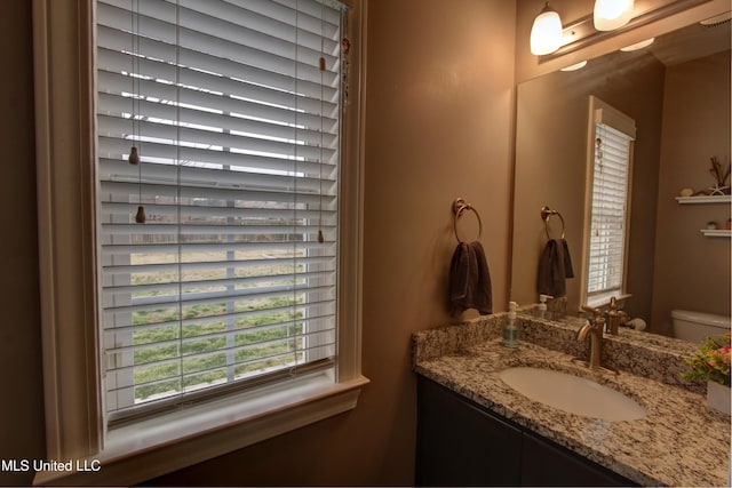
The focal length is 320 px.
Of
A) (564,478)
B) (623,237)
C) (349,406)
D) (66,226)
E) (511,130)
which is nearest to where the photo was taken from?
(66,226)

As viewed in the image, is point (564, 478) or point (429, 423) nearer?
point (564, 478)

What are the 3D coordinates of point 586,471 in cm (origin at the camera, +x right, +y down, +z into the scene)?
(53, 55, 77)

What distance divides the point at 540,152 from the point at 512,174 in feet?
0.48

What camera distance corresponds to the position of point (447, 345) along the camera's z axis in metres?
1.29

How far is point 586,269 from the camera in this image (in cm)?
136

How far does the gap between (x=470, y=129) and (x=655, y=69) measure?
66cm

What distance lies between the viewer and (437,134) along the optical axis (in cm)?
124

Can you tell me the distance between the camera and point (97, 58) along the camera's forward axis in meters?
0.69

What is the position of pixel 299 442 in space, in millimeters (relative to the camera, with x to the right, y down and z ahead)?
(-205, 609, 976)

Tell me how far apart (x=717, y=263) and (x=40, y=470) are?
190 cm

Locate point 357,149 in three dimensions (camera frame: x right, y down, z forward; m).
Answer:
(-0.03, -0.30, 1.01)

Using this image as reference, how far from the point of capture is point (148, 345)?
760mm

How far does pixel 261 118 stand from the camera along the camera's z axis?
89cm

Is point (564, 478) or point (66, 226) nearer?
point (66, 226)

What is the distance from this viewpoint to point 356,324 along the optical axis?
41.7 inches

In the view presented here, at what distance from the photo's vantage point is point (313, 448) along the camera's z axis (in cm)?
101

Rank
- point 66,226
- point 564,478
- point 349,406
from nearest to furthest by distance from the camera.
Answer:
point 66,226 → point 564,478 → point 349,406

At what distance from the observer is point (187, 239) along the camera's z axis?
2.63ft

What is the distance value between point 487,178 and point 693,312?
2.77ft

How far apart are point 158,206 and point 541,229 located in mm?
1485

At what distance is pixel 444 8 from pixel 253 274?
122cm

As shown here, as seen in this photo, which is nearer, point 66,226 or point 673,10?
point 66,226
